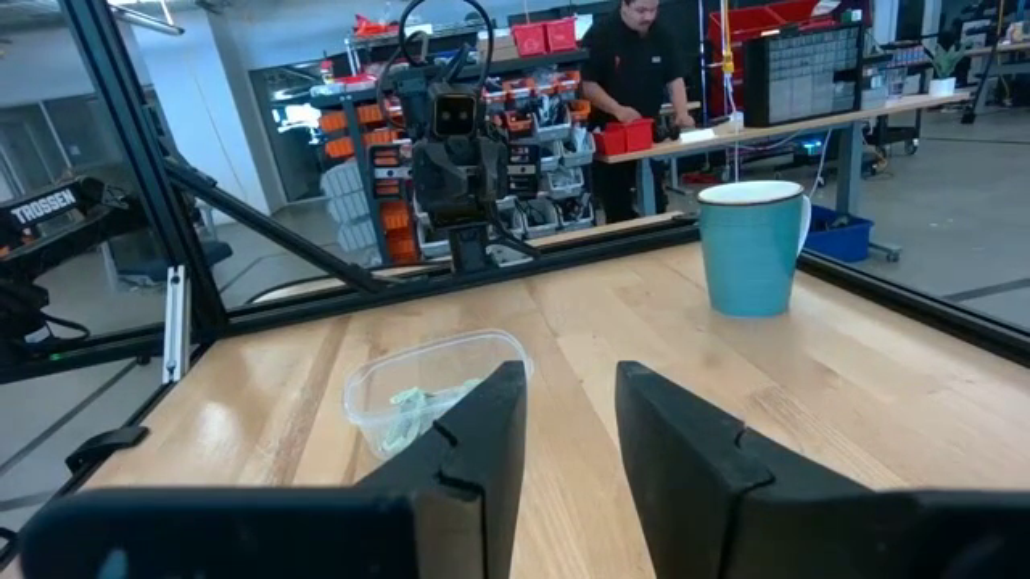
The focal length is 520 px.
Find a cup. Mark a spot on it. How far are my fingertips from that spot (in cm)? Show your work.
Where the fingertips would meet: pixel (567, 380), depth ~ 10.9 cm
Cup: pixel (757, 211), depth ~ 46.5 cm
Ahead = object depth - fingertip depth = 46.5 - 10.9 = 35.6 cm
Right of the fingertips ~ 20.5 cm
Down from the fingertips ~ -9.0 cm
Distance = sqrt(ahead**2 + right**2 + down**2) = sqrt(35.6**2 + 20.5**2 + (-9.0)**2) = 42.1 cm
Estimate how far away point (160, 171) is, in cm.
60.0
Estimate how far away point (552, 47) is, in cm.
210.6
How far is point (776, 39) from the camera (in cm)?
218.5
